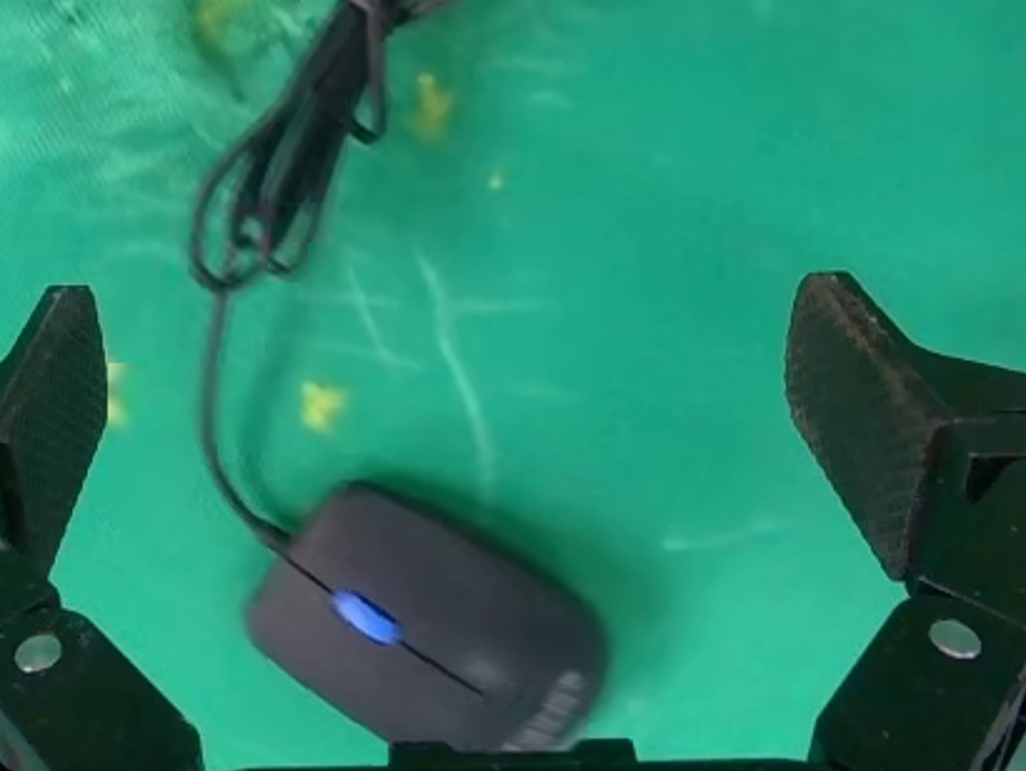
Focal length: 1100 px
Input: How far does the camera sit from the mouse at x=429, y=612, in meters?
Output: The mouse at x=429, y=612 appears at a camera distance of 0.29 m.
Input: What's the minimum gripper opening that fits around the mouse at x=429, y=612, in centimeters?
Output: For the mouse at x=429, y=612, the width is 6 cm.
